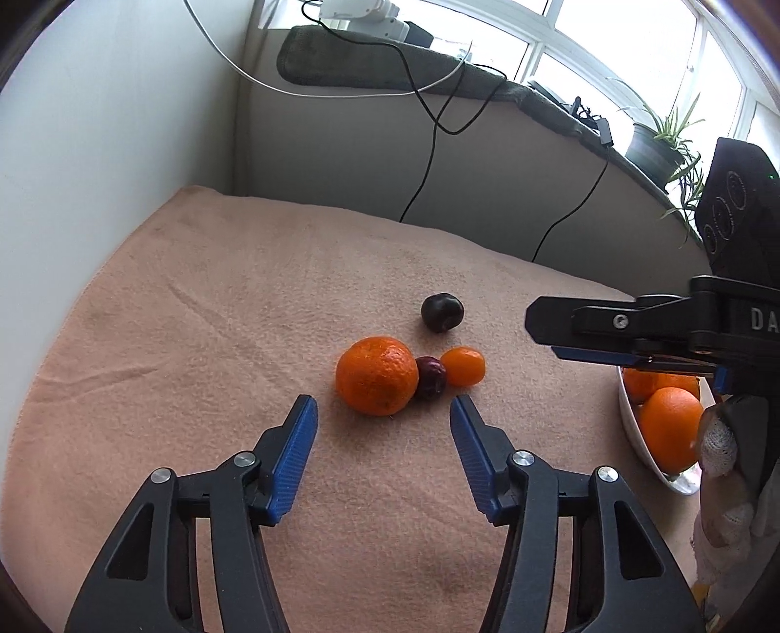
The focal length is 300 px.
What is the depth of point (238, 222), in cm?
22.6
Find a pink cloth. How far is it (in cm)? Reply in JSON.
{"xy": [228, 308], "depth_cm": 16.9}
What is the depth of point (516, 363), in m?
0.203
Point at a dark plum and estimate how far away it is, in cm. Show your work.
Location: (442, 310)
Edge pixels: (422, 319), (462, 305)
Size in pixels = sqrt((462 - 422)^2 + (319 - 305)^2) = 42 px
True size ≈ 2.9 cm
Depth = focal length * true size / size in pixels = 300 * 2.9 / 42 = 20.7 cm
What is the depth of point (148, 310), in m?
0.147
